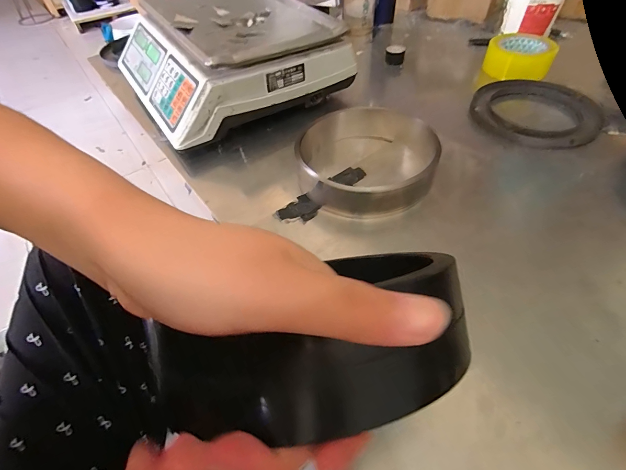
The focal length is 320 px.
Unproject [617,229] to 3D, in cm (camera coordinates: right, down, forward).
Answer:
(33.5, -0.6, 34.7)

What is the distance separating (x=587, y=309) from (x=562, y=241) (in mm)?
80

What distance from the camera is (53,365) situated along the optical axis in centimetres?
35.2

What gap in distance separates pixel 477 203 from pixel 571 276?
0.12m

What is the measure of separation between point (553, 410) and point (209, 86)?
19.37 inches

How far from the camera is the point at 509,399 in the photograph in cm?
25.1

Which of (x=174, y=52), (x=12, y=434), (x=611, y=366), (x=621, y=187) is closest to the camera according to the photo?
(x=611, y=366)

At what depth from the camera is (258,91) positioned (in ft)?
1.50

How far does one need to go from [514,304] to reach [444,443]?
0.14 m

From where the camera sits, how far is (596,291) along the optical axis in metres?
0.30

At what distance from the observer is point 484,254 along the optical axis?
335 millimetres

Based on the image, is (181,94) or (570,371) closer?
(570,371)

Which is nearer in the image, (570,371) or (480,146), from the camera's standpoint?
(570,371)

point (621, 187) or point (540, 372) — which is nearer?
point (540, 372)

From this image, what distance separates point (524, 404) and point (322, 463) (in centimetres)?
21.5

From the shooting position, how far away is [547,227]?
353 mm

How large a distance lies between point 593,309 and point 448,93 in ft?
2.28

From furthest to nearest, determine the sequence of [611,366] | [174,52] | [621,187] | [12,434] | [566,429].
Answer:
[174,52] > [621,187] > [12,434] > [611,366] > [566,429]

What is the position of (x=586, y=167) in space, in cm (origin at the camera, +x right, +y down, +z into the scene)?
(36.0, -8.9, 41.6)

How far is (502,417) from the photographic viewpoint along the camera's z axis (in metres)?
0.24

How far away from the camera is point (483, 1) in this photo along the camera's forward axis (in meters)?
0.73

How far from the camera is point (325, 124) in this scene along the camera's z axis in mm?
467

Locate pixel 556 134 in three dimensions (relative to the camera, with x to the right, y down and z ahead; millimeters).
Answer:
(356, -147, 463)
